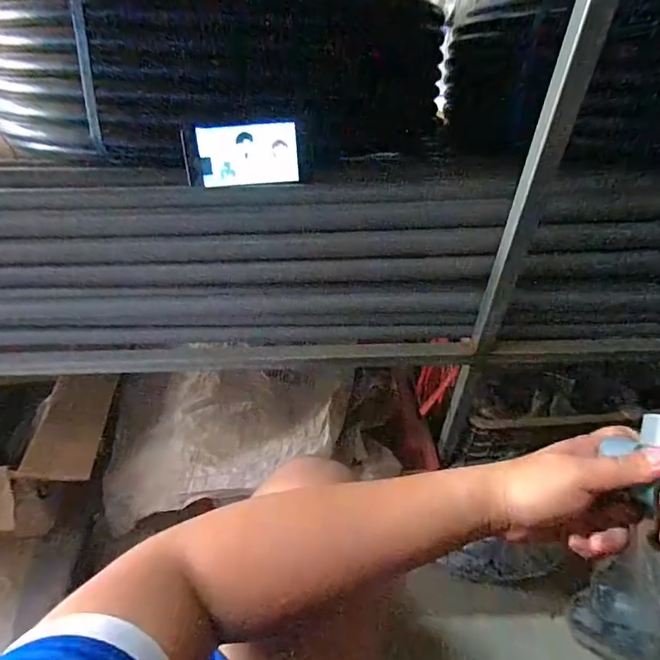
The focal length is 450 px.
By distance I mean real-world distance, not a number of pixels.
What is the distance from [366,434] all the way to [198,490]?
0.32 m

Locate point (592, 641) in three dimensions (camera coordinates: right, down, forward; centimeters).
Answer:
(43.0, 51.0, 73.3)

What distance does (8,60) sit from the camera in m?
0.72

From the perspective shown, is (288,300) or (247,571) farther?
(288,300)

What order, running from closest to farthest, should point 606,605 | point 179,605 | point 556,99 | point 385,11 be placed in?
point 179,605
point 556,99
point 606,605
point 385,11

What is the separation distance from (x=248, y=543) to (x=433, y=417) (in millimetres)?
642

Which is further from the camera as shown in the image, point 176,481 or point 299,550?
point 176,481

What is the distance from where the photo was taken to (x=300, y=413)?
87.6 cm

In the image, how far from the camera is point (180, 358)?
81.8 cm

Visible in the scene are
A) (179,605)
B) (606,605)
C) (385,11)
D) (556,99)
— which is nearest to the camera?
(179,605)

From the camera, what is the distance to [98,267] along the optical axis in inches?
29.30

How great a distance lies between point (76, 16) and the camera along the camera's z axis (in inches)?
21.24

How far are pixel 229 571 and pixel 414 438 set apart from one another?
0.62m

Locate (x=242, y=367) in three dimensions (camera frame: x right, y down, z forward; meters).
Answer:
(-0.170, 0.072, 0.864)

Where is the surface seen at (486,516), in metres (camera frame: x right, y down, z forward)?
(0.117, 0.140, 0.336)

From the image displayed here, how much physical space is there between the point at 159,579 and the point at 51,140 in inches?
31.06

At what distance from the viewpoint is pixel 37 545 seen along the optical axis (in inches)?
31.56

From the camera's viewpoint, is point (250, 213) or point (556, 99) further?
point (250, 213)

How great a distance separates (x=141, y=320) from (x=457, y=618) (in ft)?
2.67

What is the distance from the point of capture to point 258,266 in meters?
0.82

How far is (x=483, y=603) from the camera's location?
84.9cm

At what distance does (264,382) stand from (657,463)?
0.66 meters

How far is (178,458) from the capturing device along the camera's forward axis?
0.79m
